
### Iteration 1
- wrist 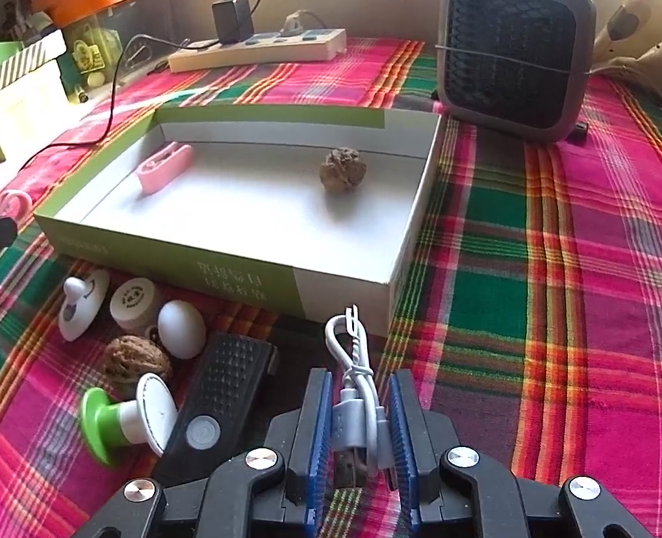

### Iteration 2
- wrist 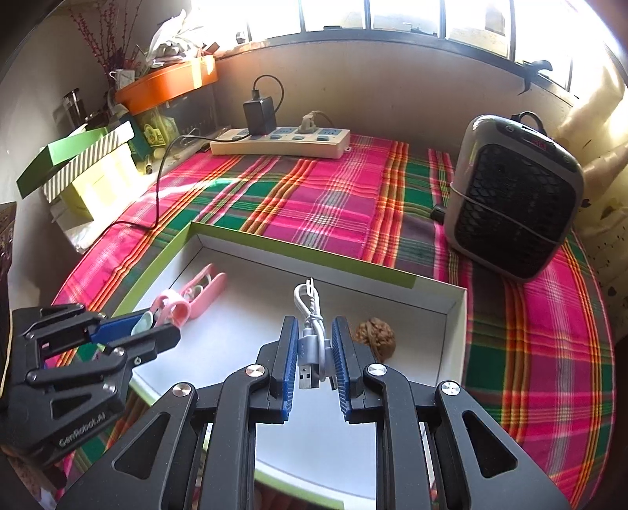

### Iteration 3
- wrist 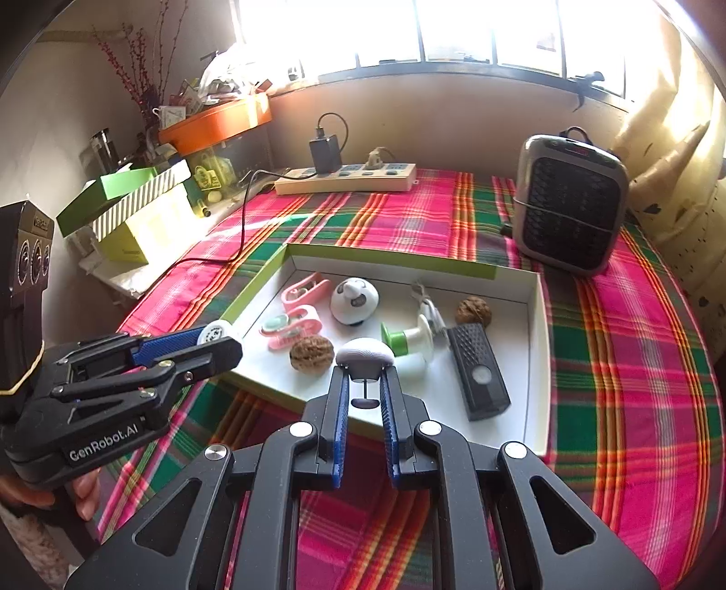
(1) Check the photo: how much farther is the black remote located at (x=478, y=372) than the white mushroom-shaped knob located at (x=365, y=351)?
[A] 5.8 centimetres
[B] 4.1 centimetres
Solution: [B]
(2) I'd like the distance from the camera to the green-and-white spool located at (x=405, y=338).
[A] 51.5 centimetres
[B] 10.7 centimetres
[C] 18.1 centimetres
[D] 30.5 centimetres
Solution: [C]
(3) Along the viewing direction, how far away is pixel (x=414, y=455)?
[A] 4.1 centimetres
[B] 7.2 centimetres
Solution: [B]
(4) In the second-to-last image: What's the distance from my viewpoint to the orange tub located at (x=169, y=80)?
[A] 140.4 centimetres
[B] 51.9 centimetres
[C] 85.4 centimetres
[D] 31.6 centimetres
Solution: [D]
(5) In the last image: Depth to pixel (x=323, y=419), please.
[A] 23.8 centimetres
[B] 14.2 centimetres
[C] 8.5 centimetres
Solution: [C]
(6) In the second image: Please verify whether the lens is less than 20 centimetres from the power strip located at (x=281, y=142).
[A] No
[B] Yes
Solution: [A]
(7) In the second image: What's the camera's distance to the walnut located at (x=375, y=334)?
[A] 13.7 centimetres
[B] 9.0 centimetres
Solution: [A]
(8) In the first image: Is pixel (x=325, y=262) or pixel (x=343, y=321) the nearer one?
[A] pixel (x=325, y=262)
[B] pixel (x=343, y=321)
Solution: [B]
